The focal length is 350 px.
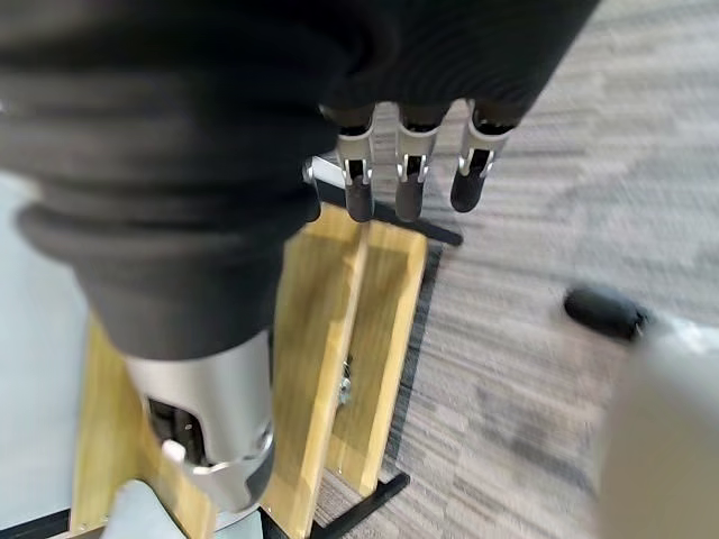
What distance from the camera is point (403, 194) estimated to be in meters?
0.177

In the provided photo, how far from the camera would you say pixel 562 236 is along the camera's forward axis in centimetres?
57.3

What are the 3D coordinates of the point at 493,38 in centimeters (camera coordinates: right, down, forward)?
(2.5, -4.2, 5.9)

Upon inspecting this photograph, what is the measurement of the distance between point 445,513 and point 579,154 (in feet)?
2.224

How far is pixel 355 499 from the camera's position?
792 mm

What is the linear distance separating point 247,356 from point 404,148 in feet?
0.366

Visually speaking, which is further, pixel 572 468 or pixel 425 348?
pixel 425 348

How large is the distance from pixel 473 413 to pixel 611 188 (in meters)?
0.435

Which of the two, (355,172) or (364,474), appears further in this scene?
(364,474)

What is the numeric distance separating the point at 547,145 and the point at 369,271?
372 mm

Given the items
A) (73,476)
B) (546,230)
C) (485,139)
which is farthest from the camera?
(546,230)

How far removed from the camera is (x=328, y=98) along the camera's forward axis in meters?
0.065

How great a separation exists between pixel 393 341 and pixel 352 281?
212 millimetres

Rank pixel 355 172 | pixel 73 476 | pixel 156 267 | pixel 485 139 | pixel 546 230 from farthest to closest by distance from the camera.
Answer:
pixel 546 230 > pixel 73 476 > pixel 355 172 > pixel 485 139 > pixel 156 267

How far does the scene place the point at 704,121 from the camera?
467mm

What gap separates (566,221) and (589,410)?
29.7 centimetres

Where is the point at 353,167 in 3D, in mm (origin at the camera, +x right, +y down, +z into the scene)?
(4, -50, 147)

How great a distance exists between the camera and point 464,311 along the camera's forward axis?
0.669 meters

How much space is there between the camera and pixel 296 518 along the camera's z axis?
1.724 feet

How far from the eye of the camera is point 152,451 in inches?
18.80

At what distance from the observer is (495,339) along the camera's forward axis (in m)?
0.629

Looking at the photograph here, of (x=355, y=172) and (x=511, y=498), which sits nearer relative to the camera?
(x=355, y=172)

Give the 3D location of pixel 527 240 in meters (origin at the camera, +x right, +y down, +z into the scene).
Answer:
(0.317, -0.079, 0.606)
